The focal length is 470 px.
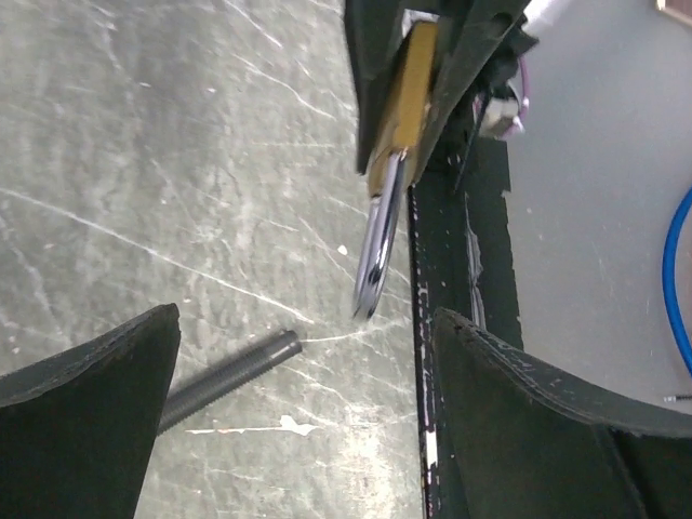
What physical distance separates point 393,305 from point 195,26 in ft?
1.211

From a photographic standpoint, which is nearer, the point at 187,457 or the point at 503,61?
the point at 187,457

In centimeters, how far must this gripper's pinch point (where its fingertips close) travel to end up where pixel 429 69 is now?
10.6

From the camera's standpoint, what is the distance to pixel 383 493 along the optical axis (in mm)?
433

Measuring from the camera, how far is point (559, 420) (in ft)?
0.231

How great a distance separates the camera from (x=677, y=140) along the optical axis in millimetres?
656

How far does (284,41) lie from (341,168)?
0.535ft

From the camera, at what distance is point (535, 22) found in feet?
2.081

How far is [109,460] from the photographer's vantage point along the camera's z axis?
3.87 inches

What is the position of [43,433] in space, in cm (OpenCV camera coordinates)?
(-5.0, 2.9, 7.5)

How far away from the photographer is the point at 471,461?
0.365ft

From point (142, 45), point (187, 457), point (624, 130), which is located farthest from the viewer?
point (624, 130)

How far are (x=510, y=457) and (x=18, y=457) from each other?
3.28 inches

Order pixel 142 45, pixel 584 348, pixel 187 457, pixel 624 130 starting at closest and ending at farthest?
pixel 187 457 → pixel 142 45 → pixel 584 348 → pixel 624 130

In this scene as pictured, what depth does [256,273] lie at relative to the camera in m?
0.451

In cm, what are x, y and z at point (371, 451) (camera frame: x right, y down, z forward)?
(2.4, 18.1, 43.9)

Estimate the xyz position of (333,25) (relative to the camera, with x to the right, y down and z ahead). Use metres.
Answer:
(-0.015, -0.276, 0.549)

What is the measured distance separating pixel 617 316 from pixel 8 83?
2.272ft

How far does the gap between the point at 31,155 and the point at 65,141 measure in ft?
0.105

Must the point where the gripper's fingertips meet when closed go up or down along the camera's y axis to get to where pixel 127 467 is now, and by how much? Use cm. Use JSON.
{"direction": "down", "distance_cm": 3.1}

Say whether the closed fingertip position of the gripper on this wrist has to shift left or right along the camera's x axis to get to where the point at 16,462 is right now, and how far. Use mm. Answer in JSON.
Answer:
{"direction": "left", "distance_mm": 37}

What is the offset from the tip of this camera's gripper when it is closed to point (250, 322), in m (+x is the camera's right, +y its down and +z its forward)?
(-0.078, 0.041, 0.289)

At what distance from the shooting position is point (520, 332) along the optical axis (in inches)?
20.07

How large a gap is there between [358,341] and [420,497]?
0.157 metres

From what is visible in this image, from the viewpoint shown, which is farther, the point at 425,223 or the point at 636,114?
the point at 636,114

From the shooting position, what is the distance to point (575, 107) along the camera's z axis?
619 mm

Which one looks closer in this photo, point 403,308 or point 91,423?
point 91,423
